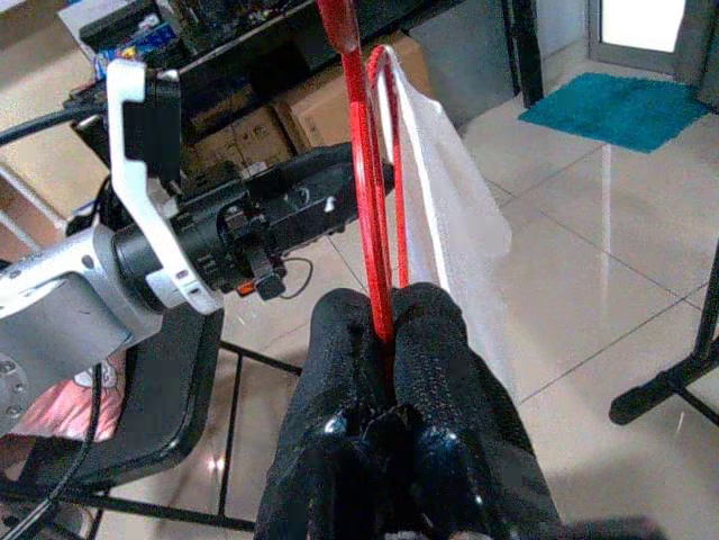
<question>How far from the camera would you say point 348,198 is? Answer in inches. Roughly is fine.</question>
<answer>9</answer>
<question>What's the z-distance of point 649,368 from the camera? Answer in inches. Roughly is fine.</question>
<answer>36</answer>
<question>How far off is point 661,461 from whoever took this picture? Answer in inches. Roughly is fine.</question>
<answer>33</answer>
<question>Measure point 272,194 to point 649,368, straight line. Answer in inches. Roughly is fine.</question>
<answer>38</answer>
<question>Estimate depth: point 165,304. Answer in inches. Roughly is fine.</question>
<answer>9</answer>
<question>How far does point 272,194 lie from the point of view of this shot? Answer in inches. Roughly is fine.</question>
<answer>9</answer>
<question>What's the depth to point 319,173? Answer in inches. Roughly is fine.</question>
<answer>9</answer>
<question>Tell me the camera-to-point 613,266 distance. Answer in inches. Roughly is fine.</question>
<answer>43</answer>
